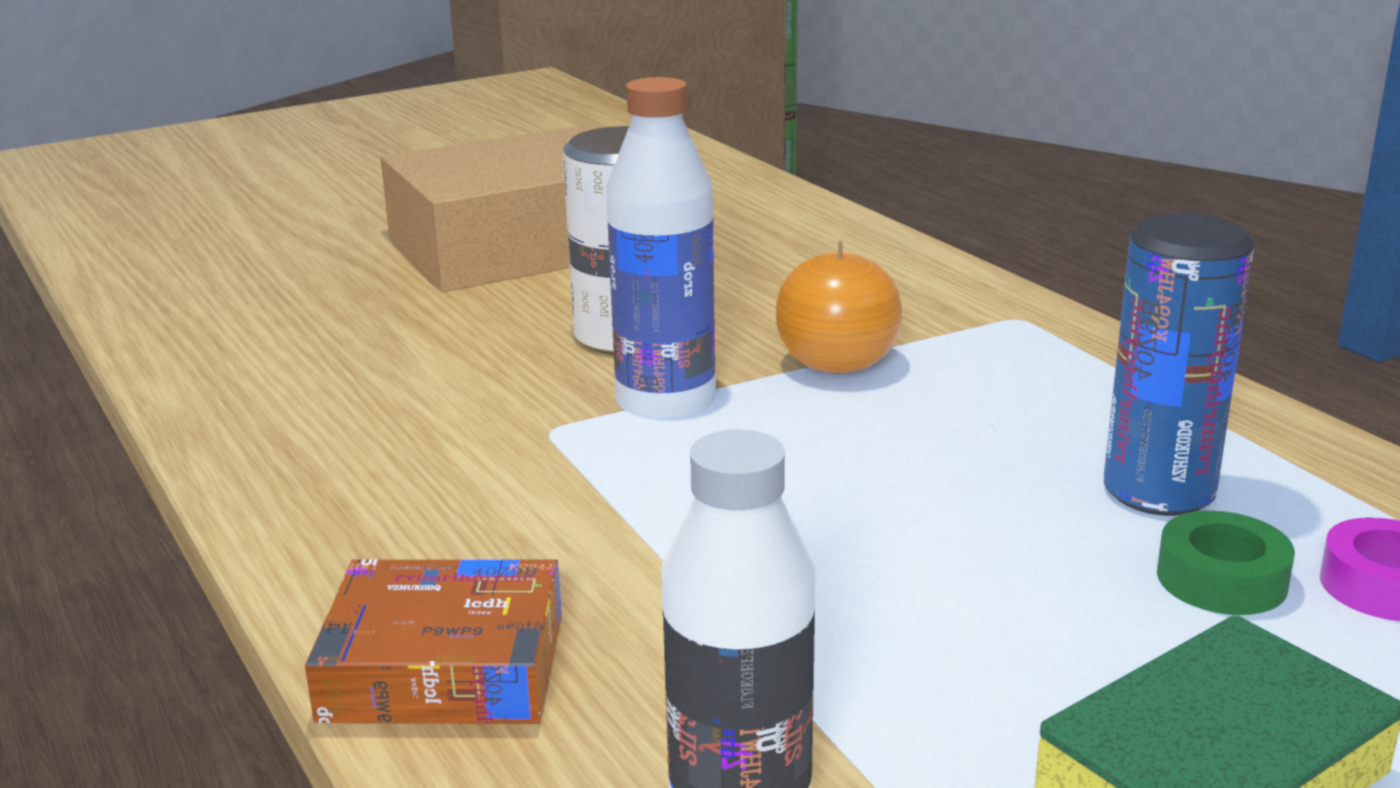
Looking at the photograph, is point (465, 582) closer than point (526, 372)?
Yes

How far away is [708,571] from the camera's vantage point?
18.66 inches

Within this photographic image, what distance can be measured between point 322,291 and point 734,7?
1.17 m

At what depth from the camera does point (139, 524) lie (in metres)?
2.18

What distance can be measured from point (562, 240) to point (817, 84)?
3255 mm

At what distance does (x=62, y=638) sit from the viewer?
192.2cm

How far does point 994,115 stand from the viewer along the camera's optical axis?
12.719ft

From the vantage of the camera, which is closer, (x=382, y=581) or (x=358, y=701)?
(x=358, y=701)

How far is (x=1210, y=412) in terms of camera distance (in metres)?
0.69

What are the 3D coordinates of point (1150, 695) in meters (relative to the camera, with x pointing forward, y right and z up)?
(0.539, 0.160, -0.107)

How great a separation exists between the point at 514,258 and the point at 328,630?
449mm

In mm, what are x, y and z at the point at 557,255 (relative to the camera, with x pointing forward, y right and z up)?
(1014, -95, 93)

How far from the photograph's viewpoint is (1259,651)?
22.12 inches

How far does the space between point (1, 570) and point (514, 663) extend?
68.91 inches

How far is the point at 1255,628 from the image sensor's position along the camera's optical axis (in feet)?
1.89

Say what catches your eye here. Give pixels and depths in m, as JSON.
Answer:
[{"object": "bottle", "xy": [739, 624], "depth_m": 0.474}, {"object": "box", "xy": [437, 642], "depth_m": 0.582}]

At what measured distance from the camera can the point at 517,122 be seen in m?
1.35

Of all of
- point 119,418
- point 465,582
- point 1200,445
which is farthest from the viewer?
point 119,418
